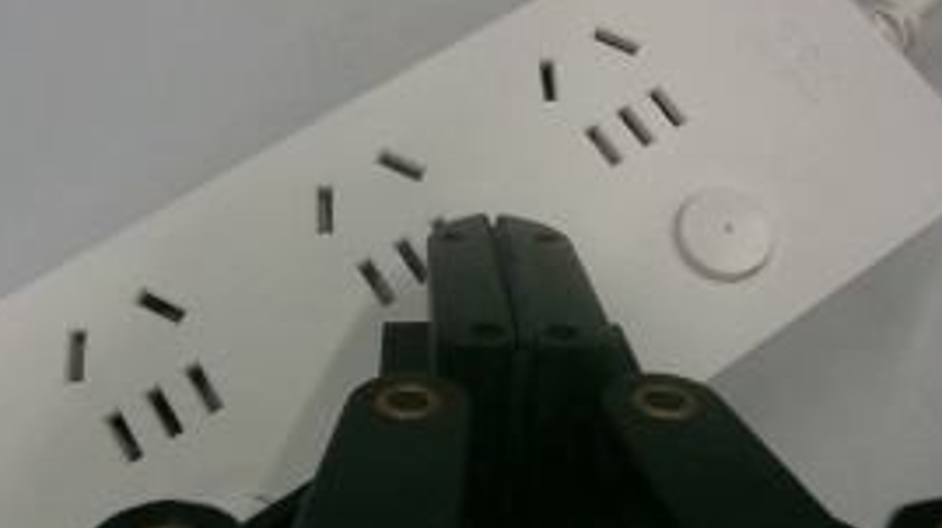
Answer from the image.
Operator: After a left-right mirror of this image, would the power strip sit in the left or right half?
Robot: Right.
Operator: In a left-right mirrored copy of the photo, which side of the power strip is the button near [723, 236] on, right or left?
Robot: Left.
